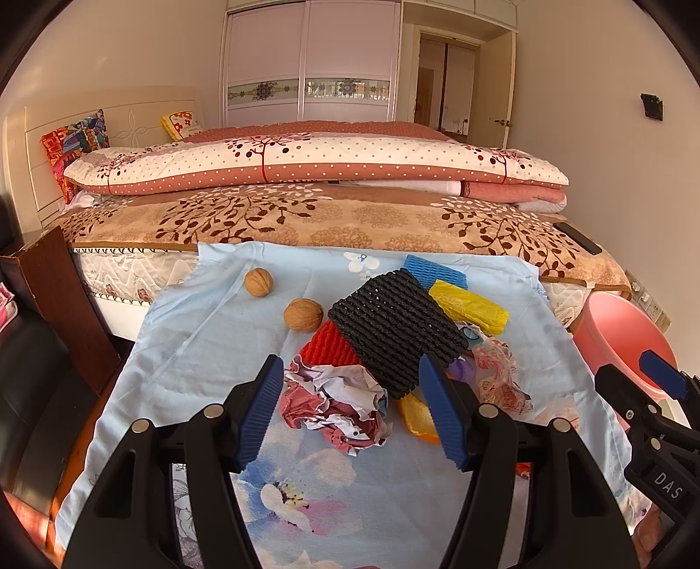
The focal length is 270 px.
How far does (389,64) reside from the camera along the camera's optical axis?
1.82m

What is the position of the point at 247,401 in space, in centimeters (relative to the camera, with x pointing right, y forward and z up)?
(-3.4, 7.9, -3.7)

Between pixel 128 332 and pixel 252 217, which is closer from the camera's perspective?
pixel 252 217

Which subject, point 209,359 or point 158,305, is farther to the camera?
point 158,305

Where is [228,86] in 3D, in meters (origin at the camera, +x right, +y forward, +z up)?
(-1.257, 1.973, 2.072)

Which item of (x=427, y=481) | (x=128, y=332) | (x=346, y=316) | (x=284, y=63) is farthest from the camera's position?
(x=284, y=63)

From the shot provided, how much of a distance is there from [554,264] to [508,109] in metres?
2.40

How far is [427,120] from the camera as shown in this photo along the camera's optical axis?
2889 mm

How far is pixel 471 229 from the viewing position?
477 millimetres

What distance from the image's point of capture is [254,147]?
0.59 meters

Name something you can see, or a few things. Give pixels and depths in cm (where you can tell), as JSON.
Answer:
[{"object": "yellow bag", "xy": [468, 309], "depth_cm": 27.2}, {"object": "bed", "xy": [306, 219], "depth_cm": 47.5}, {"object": "blue net", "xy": [433, 272]}, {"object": "red net", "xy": [328, 346]}, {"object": "black foam net", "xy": [394, 328]}]

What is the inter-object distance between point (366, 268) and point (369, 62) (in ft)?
8.31

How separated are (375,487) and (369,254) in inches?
11.38

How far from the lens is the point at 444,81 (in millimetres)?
2524

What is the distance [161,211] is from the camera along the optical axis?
20.34 inches

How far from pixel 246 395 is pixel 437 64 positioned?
3.86 m

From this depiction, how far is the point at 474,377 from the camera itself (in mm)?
204

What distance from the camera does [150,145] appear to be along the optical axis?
1.16m
